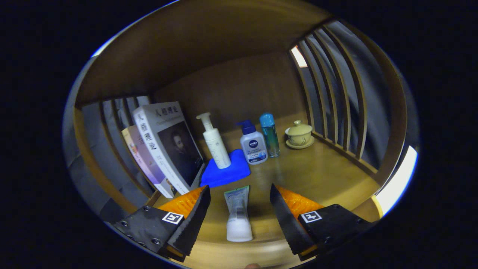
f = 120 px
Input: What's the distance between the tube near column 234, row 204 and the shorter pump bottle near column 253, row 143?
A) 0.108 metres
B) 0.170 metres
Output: B)
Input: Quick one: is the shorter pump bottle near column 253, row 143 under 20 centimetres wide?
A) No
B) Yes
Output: B)
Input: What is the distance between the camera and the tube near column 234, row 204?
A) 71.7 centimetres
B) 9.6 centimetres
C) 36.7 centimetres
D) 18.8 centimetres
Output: D)
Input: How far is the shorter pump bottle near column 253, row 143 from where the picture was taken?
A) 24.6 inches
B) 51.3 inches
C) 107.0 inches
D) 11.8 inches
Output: D)
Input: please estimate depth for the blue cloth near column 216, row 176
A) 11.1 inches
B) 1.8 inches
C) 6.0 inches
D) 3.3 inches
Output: A)
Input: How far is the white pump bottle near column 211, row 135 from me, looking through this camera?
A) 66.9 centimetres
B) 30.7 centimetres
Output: B)
